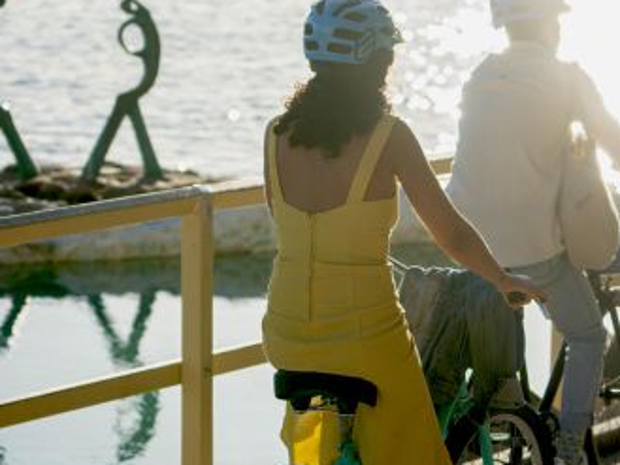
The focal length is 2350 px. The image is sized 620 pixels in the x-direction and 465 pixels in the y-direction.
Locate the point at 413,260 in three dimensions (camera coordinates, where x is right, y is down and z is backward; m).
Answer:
(0.93, 0.25, -21.00)

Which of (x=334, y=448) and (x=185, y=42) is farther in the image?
(x=185, y=42)

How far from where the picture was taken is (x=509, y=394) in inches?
246

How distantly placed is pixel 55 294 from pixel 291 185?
51.4ft

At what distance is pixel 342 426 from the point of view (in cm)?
551

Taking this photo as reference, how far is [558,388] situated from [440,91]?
49178 mm

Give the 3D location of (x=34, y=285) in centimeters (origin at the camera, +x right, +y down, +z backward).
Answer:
(-248, 48, -2131)

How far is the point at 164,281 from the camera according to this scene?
21.4m

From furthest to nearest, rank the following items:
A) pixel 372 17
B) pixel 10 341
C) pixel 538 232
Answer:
pixel 10 341, pixel 538 232, pixel 372 17

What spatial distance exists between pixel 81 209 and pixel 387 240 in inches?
56.4

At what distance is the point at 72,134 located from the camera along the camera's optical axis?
46525 millimetres

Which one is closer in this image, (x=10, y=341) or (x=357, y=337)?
(x=357, y=337)

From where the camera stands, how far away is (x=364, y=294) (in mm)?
5378

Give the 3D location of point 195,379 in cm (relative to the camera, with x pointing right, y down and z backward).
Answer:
(-35, 44, -708)

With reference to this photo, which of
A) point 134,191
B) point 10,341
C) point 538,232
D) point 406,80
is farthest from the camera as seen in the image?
point 406,80

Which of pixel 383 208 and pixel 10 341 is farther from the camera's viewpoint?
pixel 10 341

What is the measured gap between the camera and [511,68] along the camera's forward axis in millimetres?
6625

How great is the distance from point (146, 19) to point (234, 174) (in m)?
11.1

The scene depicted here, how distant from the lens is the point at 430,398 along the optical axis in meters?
5.64

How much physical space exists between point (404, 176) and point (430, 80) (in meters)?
54.6

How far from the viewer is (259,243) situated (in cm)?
2290

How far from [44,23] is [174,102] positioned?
65.8ft

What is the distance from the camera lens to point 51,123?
4855 centimetres
